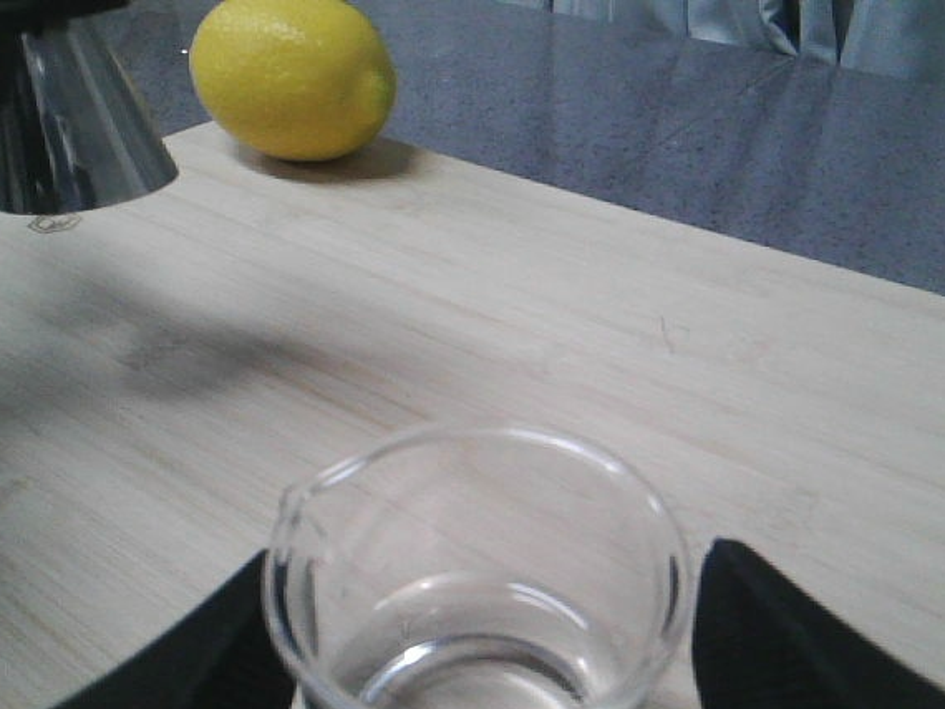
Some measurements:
1. Based on the hand-eye camera, up or down to aim at the lemon at [295, 75]?
A) up
B) down
A)
2. which way to nudge the arm for the lemon at [295, 75], left or right
A) left
B) right
A)
3. How far must the jaws travel forward to reach the level of the lemon at [295, 75]?
A) 0.221 metres
B) 0.153 metres
C) 0.106 metres
A)
